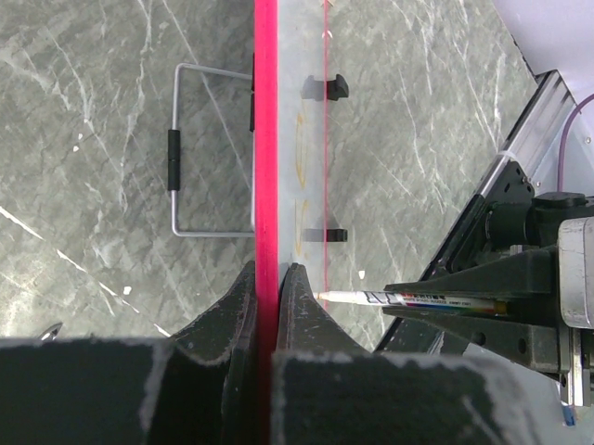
Which is the more faraway one, point (272, 205) or point (420, 136)? Tell me briefly.
Looks like point (420, 136).

From this vantage point, how far off is point (519, 330)? Tell me briefly.
Depth: 200 millimetres.

How far does point (535, 191) lie from the point of view of this shot? Tell me briefly.
The camera is 604 millimetres from point (535, 191).

Could you work out the distance between point (378, 75) and point (519, 330)? Tell me briefly.
The distance is about 344 millimetres.

